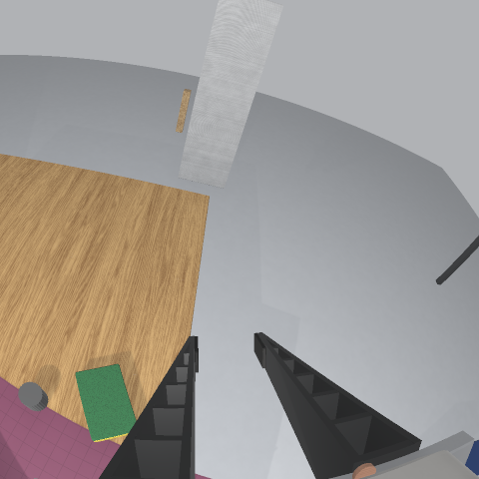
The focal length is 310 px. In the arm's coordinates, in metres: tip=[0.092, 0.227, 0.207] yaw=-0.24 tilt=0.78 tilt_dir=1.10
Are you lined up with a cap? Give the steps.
Cap: at (33, 396)
Going straight down, the gripper lands at: (170, 418)
Offset right in the image ≈ -0.169 m
Offset up in the image ≈ 0.001 m
Image right, in the arm's axes = (cos(yaw), sin(yaw)) = (cos(-0.24), sin(-0.24)) = (0.971, -0.238)
Image up, in the arm's axes = (-sin(yaw), cos(yaw)) = (0.238, 0.971)
Move = offset right × image right + offset up × image up = -0.169 × (0.971, -0.238) + 0.001 × (0.238, 0.971) = (-0.164, 0.041) m
New position = tip + move = (0.092, 0.227) + (-0.164, 0.041) = (-0.072, 0.268) m
Length of the move = √((-0.164)² + 0.041²) = 0.169 m
Lined up (within 0.02 m)? 0.169 ≥ 0.02, so no
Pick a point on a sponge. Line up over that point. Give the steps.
Sponge: at (105, 402)
Going straight down, the gripper lands at: (170, 418)
Offset right in the image ≈ -0.082 m
Offset up in the image ≈ 0.010 m
Image right, in the arm's axes = (cos(yaw), sin(yaw)) = (cos(-0.24), sin(-0.24)) = (0.971, -0.238)
Image up, in the arm's axes = (-sin(yaw), cos(yaw)) = (0.238, 0.971)
Move = offset right × image right + offset up × image up = -0.082 × (0.971, -0.238) + 0.010 × (0.238, 0.971) = (-0.077, 0.029) m
New position = tip + move = (0.092, 0.227) + (-0.077, 0.029) = (0.015, 0.256) m
Length of the move = √((-0.077)² + 0.029²) = 0.082 m
Lined up already (within 0.02 m)? 0.082 ≥ 0.02, so no
